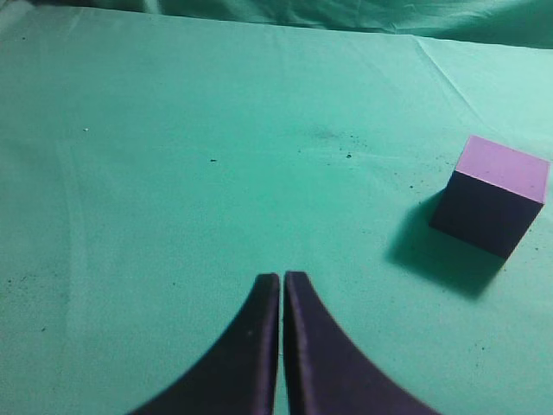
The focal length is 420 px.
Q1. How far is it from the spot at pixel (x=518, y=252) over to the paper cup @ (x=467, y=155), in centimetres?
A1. No paper cup in this image.

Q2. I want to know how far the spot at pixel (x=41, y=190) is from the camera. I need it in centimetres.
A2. 34.0

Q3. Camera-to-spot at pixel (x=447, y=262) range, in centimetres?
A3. 31.8

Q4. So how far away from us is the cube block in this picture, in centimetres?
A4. 30.6

